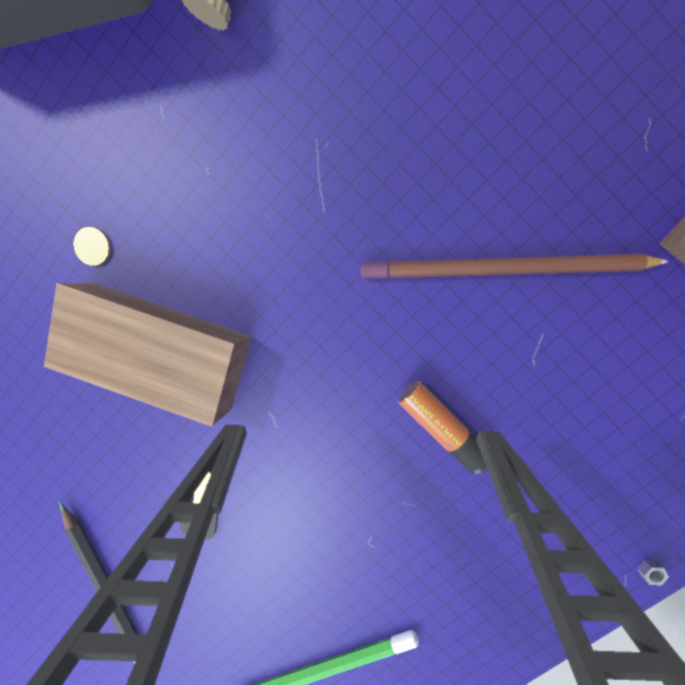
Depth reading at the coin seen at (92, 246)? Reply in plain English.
The estimated depth of the coin seen at (92, 246) from the camera is 6.8 in.
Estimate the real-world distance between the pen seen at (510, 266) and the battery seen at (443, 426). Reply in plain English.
From the pen seen at (510, 266) to the battery seen at (443, 426) it is 3.1 in.
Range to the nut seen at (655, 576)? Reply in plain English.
Looking through the camera, the nut seen at (655, 576) is about 6.8 in away.
